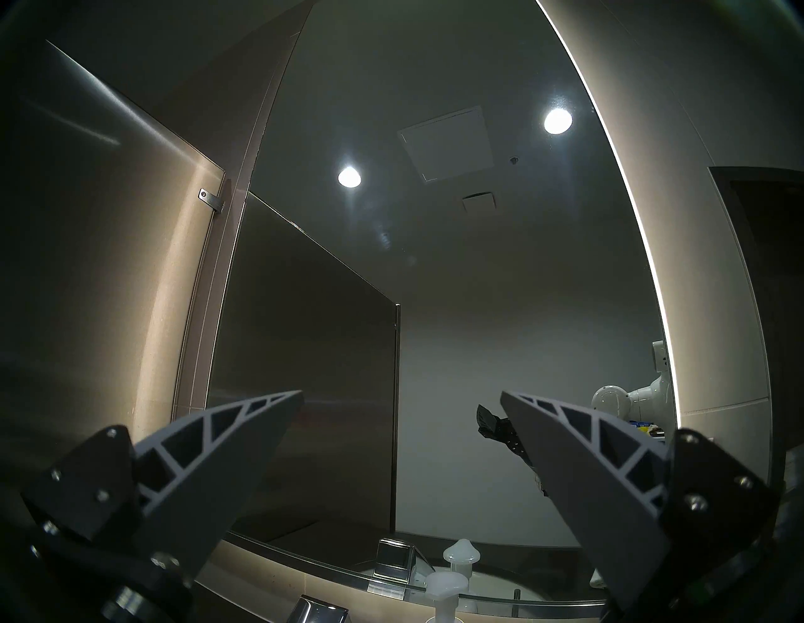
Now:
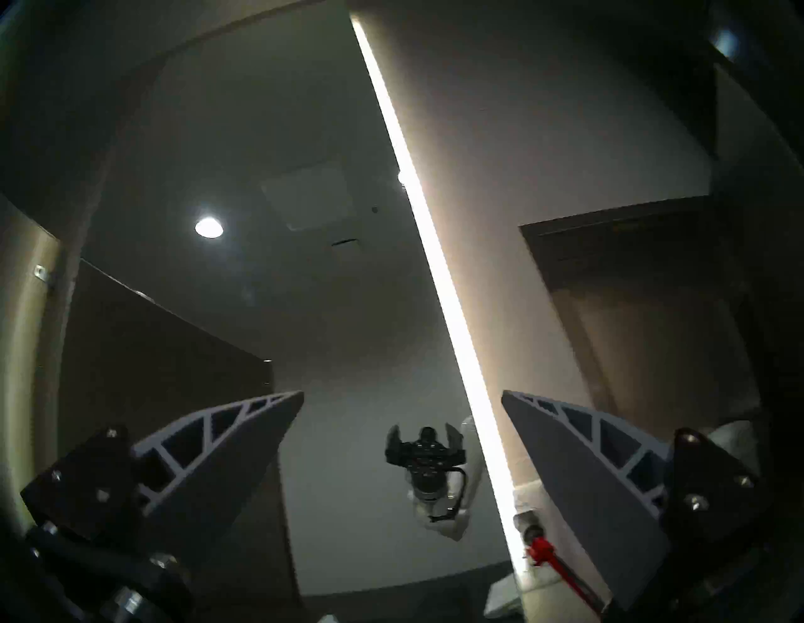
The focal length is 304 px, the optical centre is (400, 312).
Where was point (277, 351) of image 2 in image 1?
[402, 299]
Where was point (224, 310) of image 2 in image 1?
[357, 257]
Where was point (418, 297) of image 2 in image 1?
[553, 258]
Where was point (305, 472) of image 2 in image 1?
[416, 414]
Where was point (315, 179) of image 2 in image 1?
[454, 126]
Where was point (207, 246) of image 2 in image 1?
[347, 194]
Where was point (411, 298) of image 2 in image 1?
[545, 258]
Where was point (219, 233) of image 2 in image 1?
[357, 182]
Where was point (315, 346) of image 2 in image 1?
[438, 299]
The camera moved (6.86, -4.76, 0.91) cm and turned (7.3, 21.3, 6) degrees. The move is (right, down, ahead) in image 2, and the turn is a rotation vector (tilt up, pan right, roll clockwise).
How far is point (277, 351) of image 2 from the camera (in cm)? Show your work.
Match in image 1: (402, 299)
Lens distortion: small
Without the rotation = (402, 299) rotated by (-7.3, -21.3, -6) degrees = (284, 345)
Disparity in x = 284 - 277 = 7 px, too small to triangulate
Depth by eye: about 227.0 cm
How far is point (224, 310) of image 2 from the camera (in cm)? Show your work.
Match in image 1: (357, 257)
Lens distortion: too large to triangulate
Depth by eye: about 237.2 cm
